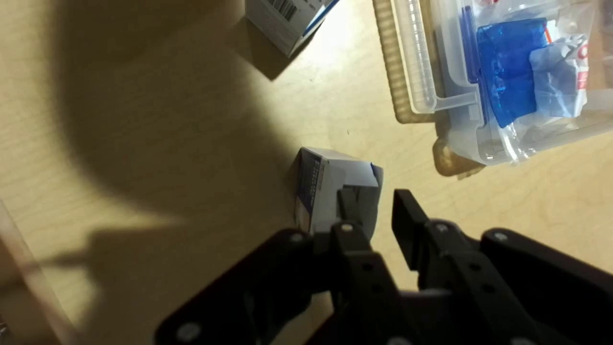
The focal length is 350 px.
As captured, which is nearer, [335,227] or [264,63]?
[335,227]

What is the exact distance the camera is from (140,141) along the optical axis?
307 mm

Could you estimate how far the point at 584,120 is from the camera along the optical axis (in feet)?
1.09

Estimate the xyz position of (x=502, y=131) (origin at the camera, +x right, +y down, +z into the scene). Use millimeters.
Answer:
(165, -36, 300)

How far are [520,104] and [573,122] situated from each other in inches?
2.21

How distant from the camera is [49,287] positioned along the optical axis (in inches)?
12.21

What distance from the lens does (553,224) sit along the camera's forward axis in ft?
1.30

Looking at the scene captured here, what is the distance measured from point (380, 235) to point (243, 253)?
13.9 cm

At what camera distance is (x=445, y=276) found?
10.4 centimetres

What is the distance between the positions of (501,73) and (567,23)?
12.0 cm

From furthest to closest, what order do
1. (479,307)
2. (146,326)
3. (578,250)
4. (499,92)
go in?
(578,250)
(146,326)
(499,92)
(479,307)

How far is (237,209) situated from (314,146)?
9.4 cm

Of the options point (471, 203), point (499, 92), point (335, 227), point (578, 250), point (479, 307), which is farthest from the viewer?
point (578, 250)

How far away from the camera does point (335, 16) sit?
0.32 metres

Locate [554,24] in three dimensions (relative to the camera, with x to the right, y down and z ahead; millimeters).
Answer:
(245, -149, 351)

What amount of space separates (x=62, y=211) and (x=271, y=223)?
0.593ft

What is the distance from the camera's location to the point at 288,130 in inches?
12.92

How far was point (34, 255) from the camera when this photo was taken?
0.999ft

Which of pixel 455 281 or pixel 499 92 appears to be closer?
pixel 455 281

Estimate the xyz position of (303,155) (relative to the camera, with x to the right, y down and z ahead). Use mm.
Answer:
(-5, -17, 320)

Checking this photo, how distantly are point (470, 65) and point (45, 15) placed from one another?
35.2 cm

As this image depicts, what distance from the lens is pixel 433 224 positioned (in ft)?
0.42

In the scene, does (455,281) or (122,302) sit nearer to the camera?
(455,281)
